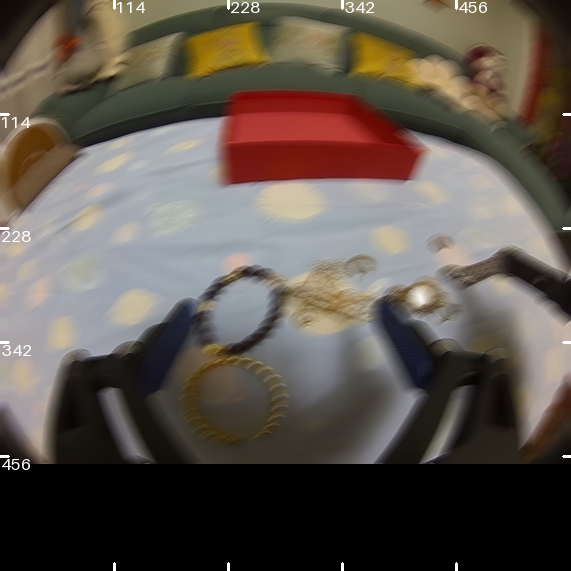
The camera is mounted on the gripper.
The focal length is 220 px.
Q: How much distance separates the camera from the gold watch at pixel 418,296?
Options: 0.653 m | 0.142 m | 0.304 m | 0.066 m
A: 0.142 m
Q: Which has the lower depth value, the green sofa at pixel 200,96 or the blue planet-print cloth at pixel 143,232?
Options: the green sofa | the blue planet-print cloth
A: the blue planet-print cloth
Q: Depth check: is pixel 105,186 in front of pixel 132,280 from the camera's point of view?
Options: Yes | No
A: No
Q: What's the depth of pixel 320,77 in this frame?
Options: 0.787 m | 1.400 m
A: 0.787 m
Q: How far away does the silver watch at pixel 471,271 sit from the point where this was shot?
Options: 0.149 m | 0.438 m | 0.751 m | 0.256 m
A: 0.149 m
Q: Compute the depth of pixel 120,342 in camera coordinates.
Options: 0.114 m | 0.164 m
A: 0.114 m
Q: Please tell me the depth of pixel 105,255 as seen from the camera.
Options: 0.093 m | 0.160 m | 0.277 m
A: 0.160 m
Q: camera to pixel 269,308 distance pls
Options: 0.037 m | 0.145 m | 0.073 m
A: 0.145 m
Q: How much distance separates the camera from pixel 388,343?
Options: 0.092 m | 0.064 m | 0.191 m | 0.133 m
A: 0.092 m
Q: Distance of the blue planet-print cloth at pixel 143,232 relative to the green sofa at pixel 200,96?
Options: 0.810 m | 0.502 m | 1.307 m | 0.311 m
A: 0.810 m
